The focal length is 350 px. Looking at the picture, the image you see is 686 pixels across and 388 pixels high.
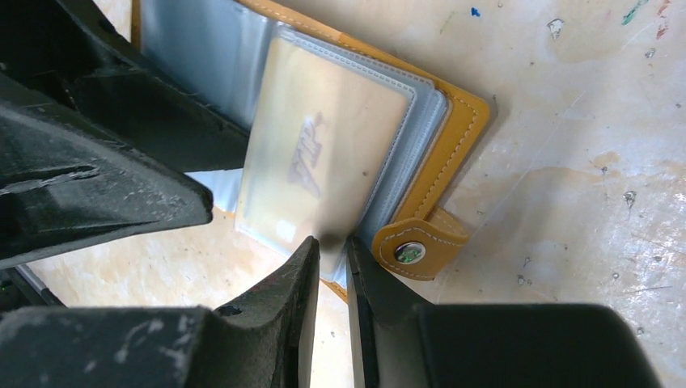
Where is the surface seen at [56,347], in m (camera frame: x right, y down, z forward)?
(-0.026, 0.014, 0.031)

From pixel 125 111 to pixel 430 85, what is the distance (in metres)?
0.125

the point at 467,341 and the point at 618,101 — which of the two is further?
the point at 618,101

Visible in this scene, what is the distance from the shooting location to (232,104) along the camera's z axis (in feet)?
0.501

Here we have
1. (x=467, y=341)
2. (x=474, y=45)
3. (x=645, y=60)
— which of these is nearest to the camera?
(x=467, y=341)

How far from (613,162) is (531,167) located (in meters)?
0.022

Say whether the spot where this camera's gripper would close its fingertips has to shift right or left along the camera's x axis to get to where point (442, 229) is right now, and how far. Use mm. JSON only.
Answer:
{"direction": "right", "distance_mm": 40}

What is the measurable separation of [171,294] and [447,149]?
21.9 cm

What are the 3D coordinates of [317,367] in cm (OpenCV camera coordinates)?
(-1.3, 8.9, 18.1)

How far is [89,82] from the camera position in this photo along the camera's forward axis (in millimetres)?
142

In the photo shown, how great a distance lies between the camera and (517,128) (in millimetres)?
117

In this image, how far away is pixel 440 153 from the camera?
0.127 metres

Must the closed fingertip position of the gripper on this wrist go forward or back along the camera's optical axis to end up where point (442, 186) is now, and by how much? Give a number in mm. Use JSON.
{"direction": "back", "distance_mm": 18}

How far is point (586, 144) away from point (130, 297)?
319mm

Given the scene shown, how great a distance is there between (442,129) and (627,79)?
0.054m

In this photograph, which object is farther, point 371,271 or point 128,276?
point 128,276

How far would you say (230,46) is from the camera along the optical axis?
14.5 cm

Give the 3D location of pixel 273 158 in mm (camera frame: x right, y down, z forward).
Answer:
(-30, -16, 149)

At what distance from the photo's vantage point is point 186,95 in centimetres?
14.3

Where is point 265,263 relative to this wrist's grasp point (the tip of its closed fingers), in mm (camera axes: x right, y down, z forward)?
(-38, 16, 42)

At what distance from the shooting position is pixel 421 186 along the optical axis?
133 millimetres

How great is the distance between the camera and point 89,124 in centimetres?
10.5

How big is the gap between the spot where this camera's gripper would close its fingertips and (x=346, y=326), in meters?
0.046

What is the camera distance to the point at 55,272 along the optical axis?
1.197 ft

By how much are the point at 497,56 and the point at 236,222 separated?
0.431ft

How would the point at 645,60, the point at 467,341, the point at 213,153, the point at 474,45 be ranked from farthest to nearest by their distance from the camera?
the point at 213,153 > the point at 474,45 > the point at 645,60 > the point at 467,341
